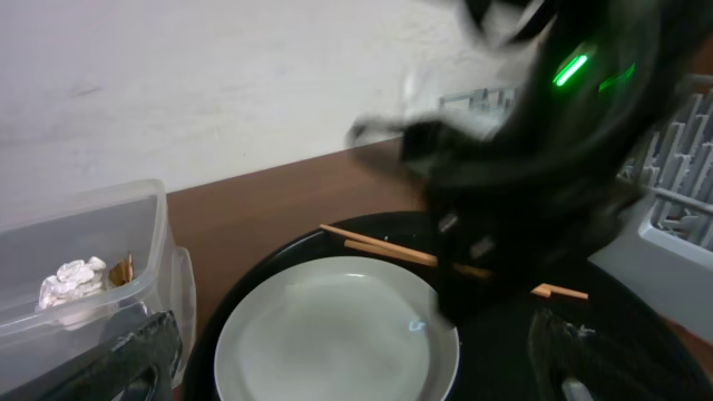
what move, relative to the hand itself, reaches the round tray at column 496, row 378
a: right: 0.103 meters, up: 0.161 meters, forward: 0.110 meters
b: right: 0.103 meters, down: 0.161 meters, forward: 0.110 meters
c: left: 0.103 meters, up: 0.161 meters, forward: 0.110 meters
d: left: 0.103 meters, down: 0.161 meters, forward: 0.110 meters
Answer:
b
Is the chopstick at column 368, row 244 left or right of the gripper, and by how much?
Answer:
right: 0.012 meters
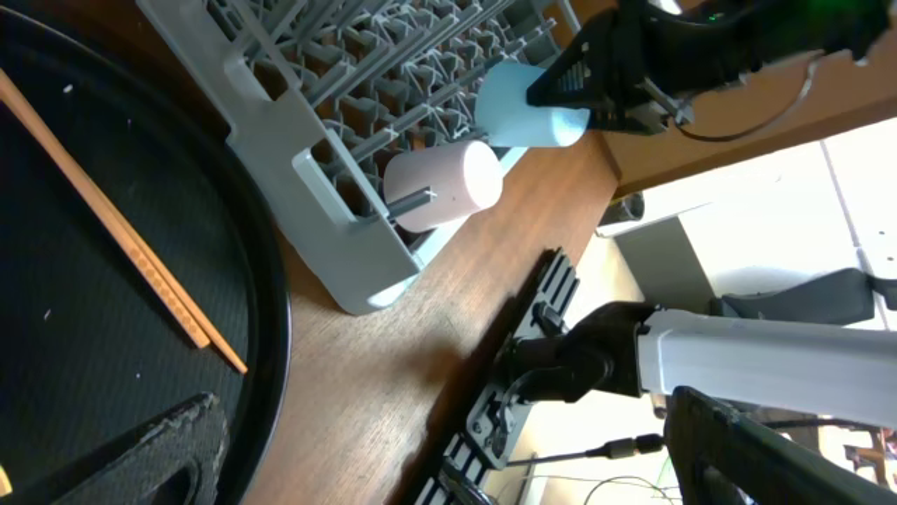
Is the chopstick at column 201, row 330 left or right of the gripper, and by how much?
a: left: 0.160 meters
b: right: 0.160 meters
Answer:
a
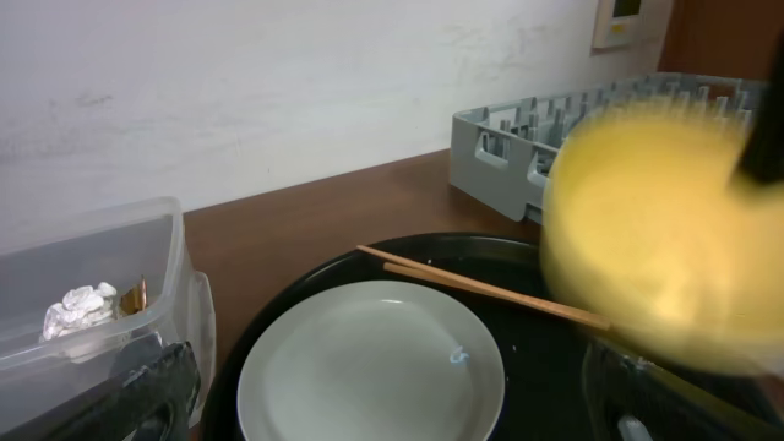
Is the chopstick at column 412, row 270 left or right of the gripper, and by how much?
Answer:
right: 0.019 meters
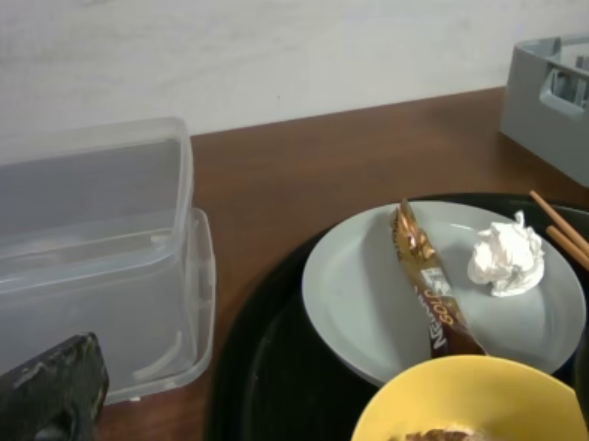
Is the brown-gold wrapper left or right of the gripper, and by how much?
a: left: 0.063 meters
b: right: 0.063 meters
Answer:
b
